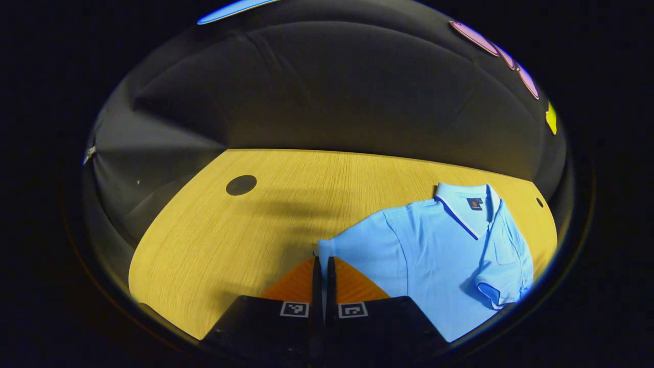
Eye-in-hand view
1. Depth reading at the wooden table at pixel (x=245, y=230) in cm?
18.3 centimeters
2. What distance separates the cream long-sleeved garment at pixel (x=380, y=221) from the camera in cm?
Not visible
